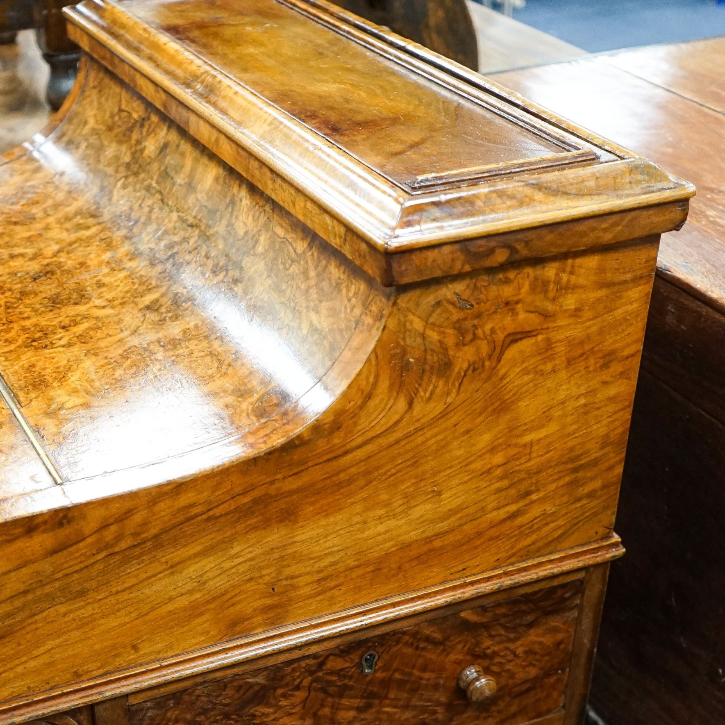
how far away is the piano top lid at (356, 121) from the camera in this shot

Roughly 155cm.

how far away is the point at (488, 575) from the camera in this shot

Roughly 160cm.

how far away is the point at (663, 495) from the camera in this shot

Roughly 188cm.

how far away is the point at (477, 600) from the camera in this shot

Roughly 162cm.

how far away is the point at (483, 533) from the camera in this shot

Roughly 157cm.

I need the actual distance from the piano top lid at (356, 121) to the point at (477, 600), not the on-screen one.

Roughly 38cm.

